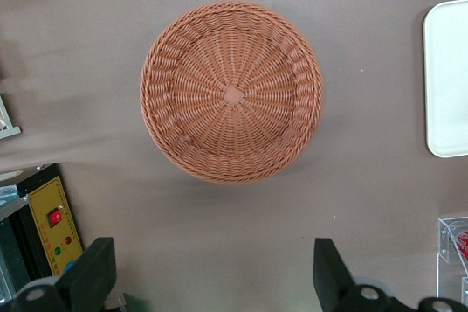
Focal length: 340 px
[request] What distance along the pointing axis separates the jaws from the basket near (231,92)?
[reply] 43.2 cm
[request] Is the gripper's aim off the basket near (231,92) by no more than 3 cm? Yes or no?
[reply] No
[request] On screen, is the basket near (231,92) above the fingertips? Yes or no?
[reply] Yes
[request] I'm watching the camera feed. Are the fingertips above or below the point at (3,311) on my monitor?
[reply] Above
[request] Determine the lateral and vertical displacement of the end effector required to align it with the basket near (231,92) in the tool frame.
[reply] Left: 0.4 cm, up: 5.5 cm
